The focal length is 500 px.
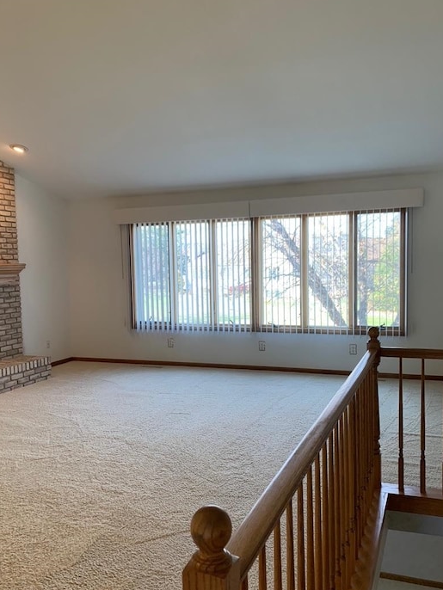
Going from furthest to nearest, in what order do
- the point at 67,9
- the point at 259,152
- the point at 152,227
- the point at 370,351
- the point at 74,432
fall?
the point at 152,227, the point at 259,152, the point at 74,432, the point at 67,9, the point at 370,351

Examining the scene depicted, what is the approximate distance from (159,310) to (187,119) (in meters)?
2.78

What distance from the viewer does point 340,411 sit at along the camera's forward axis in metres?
1.80

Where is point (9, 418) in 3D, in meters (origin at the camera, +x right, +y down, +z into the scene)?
(-1.93, 1.12, 4.49)

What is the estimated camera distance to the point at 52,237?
6.85m

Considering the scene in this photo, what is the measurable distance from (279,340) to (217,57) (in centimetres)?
343

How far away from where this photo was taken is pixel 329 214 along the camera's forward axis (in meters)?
5.75

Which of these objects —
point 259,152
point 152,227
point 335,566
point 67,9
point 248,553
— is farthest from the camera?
point 152,227

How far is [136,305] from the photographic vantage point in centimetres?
677

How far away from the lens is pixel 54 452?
3.62 metres

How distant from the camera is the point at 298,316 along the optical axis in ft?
19.6

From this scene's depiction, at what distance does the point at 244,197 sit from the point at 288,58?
264cm

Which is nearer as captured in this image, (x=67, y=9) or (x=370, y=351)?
(x=370, y=351)

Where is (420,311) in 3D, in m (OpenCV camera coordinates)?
(2.18, 0.19, 5.48)

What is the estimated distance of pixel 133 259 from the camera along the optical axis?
671 centimetres

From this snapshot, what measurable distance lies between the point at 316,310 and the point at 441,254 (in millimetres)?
1486

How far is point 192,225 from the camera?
21.0 ft

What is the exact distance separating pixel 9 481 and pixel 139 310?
148 inches

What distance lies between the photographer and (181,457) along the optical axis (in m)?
3.47

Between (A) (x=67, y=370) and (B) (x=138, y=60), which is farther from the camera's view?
(A) (x=67, y=370)

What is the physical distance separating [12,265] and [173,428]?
10.3 feet

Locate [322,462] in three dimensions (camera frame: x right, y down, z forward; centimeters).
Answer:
(35, 58, 172)

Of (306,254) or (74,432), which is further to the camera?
(306,254)
